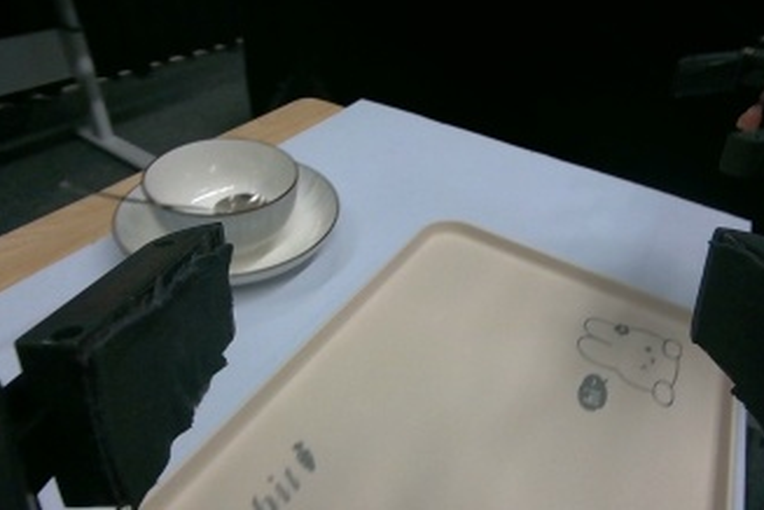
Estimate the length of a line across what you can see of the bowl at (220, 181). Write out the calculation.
Real size ≈ 11.8 cm
Opposite edges: (146, 169), (294, 206)
Size in pixels = √((294 − 146)² + (206 − 169)²) = 153 px
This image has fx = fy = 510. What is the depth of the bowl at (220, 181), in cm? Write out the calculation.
Depth = focal length × real size / size in pixels = 510 × 11.8 / 153 = 39.3 cm
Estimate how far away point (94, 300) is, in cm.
6.6
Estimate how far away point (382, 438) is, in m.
0.303
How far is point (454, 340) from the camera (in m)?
0.371
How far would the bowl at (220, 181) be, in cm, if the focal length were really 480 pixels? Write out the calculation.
Depth = focal length × real size / size in pixels = 480 × 11.8 / 153 = 37.0 cm
